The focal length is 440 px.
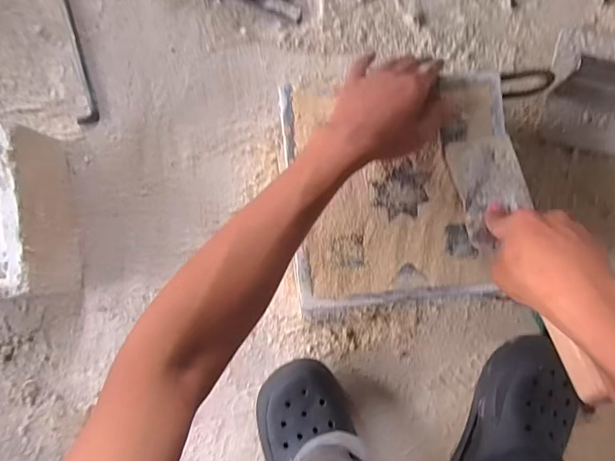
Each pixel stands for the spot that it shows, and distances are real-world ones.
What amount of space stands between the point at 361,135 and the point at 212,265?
0.173 metres

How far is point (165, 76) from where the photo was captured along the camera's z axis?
0.605m

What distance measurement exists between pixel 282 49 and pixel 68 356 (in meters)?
0.499

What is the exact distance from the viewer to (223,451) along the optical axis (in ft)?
1.828

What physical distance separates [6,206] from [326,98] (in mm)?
369

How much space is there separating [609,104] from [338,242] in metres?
0.422

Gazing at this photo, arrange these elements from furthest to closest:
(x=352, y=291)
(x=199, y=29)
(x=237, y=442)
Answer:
(x=199, y=29), (x=237, y=442), (x=352, y=291)

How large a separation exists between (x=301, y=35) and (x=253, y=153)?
0.165 meters

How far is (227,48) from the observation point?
613mm

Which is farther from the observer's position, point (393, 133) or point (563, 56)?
point (563, 56)

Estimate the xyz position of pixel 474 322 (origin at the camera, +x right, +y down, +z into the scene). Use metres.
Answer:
(0.225, 0.126, 0.570)

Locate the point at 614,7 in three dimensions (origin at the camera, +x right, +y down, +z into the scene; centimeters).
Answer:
(39.7, -28.4, 58.3)

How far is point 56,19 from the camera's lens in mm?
613

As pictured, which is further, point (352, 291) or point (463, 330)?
point (463, 330)

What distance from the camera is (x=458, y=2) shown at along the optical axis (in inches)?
23.74

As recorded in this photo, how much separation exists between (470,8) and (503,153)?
26.2 centimetres

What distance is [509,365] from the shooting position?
0.511 meters

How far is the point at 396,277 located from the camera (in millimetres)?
449

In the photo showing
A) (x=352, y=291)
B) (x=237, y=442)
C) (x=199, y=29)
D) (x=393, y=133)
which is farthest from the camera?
(x=199, y=29)

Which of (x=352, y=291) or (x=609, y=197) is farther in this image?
(x=609, y=197)

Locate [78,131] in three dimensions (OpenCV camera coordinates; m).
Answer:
(-0.302, -0.128, 0.607)

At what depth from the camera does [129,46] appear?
0.608 metres

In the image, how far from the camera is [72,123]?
24.09 inches
